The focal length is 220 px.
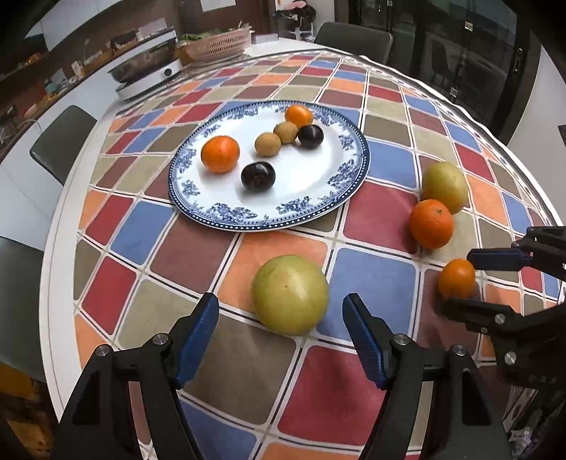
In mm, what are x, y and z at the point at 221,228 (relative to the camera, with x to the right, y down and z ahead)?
(-47, -9, 166)

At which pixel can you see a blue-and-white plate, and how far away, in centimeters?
(311, 209), 16.8 centimeters

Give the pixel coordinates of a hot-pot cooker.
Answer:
(149, 74)

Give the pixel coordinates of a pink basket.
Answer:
[218,44]

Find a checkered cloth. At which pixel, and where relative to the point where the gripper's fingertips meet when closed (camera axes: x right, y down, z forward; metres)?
(375, 276), offset (0.071, -0.008, 0.019)

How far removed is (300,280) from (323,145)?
0.553 feet

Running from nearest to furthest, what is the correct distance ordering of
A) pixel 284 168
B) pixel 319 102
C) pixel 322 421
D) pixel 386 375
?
pixel 386 375
pixel 322 421
pixel 284 168
pixel 319 102

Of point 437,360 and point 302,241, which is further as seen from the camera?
point 302,241

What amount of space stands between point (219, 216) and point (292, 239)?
0.063 m

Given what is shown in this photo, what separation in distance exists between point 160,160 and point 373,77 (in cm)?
46.7

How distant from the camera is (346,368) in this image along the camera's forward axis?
121 mm

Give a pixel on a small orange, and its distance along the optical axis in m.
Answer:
(456, 278), 0.114 m

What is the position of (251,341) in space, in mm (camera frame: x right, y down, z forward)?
(-20, 68, 136)

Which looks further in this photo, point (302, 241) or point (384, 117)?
point (384, 117)

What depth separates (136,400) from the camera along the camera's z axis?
11.1 cm

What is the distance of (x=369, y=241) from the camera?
0.164 metres

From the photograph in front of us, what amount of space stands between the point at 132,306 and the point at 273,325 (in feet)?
0.437

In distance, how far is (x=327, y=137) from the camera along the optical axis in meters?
0.226

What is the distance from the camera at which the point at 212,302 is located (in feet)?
0.355

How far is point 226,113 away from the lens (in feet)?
0.863

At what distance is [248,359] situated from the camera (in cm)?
13.0

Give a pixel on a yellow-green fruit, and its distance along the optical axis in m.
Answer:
[289, 294], 0.110 m

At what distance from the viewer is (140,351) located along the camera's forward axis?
64 millimetres
